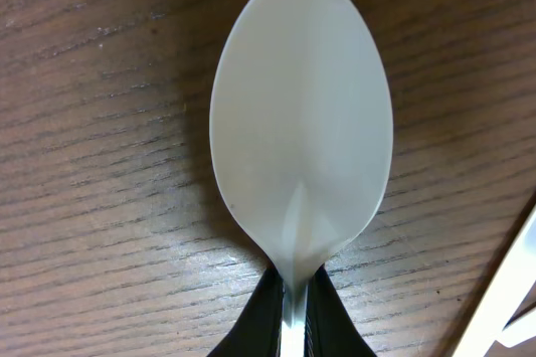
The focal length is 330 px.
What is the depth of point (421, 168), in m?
0.08
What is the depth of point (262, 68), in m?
0.07
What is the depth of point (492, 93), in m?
0.07
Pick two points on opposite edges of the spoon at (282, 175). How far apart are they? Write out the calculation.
Real size ~ 4.1 cm
Edge pixels: (215, 175), (387, 175)
Size in pixels = 387 - 215 = 172 px
